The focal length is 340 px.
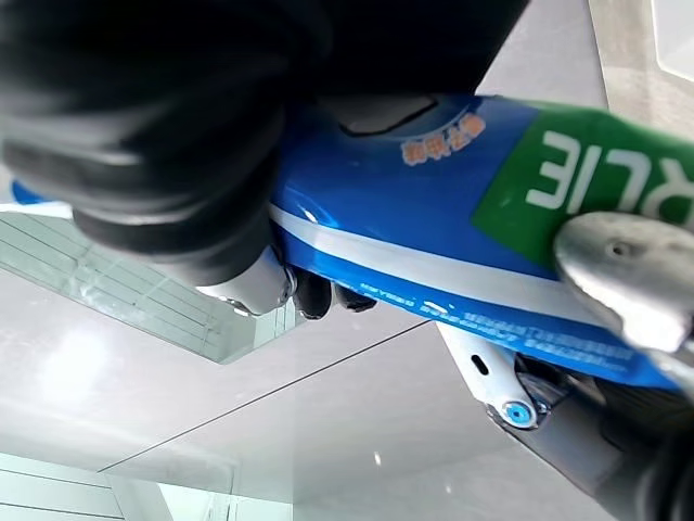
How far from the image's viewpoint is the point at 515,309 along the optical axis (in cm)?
7.2

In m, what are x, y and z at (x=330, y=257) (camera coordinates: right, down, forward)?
(0.000, -0.005, 0.084)

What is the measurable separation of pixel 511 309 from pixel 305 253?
0.161 feet

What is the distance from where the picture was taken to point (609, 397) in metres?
0.097

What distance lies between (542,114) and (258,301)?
8.0 cm

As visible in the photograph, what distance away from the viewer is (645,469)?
0.093 metres

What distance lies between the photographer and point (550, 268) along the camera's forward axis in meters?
0.066

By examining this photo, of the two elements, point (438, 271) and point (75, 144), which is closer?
point (75, 144)

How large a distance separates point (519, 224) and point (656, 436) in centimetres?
8.0

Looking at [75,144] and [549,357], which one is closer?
[75,144]

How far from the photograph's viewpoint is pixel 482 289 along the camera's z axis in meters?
0.072

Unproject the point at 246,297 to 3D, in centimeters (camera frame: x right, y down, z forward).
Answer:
(-2.3, 0.6, 9.5)

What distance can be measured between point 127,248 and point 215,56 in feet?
0.124

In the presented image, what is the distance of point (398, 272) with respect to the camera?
0.078m

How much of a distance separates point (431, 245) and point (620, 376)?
0.162ft

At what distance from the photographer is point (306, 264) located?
9.1 cm

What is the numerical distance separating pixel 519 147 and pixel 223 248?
6.1 cm

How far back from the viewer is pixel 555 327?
0.071 m

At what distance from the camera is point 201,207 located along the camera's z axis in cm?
6.0

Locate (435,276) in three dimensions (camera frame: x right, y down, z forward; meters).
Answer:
(0.023, 0.000, 0.074)

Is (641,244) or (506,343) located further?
(506,343)
